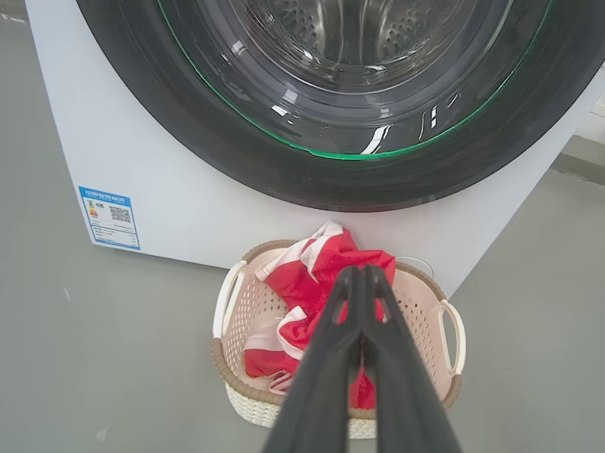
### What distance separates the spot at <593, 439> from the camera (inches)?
Approximately 19.6 inches.

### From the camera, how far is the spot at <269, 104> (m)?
Around 0.402 meters.

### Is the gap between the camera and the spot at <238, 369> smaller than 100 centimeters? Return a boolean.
true

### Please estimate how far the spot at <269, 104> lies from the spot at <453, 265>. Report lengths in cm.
Around 36.8 centimeters.

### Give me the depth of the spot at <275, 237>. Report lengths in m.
0.549 meters or so.

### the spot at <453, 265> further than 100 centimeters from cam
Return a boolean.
false

